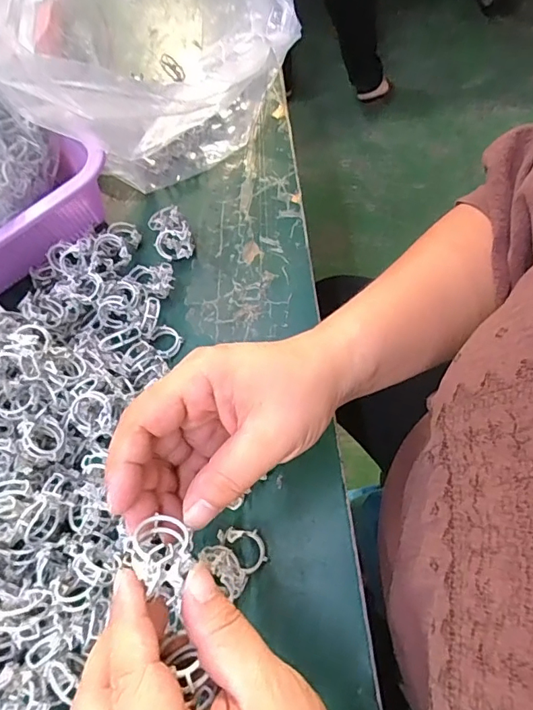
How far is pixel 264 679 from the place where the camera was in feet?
0.60

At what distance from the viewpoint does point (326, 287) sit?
59.6cm

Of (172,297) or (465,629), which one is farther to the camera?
(172,297)

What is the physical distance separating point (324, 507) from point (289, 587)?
52mm

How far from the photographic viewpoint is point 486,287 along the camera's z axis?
0.28 metres

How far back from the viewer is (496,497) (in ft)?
0.63

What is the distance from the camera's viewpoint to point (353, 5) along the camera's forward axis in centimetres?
113.6

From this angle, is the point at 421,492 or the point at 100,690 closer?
the point at 100,690

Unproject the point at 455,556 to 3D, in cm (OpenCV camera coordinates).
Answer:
(8.4, 8.8, 20.7)

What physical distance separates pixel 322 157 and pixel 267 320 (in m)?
1.15

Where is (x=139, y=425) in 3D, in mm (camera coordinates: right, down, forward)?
(-54, 30, 206)

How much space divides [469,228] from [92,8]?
38.0 centimetres

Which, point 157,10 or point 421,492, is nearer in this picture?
point 421,492

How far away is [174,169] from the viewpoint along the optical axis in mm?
441

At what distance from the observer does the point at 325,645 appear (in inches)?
11.08

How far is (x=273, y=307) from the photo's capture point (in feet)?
1.22

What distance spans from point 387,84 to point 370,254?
56.6 cm

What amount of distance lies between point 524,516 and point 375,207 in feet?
3.99

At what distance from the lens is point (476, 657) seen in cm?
18.1

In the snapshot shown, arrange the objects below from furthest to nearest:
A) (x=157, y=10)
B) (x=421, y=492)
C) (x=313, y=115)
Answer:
1. (x=313, y=115)
2. (x=157, y=10)
3. (x=421, y=492)

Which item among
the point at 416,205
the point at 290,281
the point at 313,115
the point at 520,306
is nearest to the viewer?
the point at 520,306

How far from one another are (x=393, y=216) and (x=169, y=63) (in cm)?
91.9

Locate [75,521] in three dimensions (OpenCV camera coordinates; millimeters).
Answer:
(-118, 104, 307)
